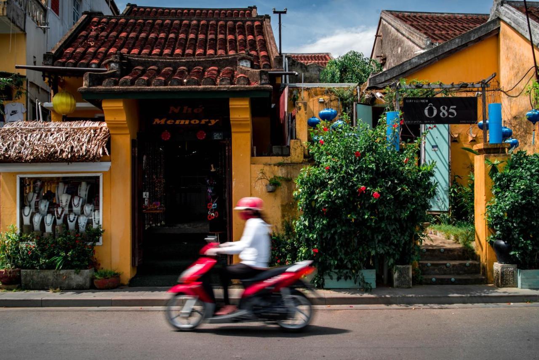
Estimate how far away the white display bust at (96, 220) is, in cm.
934.4
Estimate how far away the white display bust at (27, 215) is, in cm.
929.7
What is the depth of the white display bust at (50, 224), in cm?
932.0
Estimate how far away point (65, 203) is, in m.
9.414
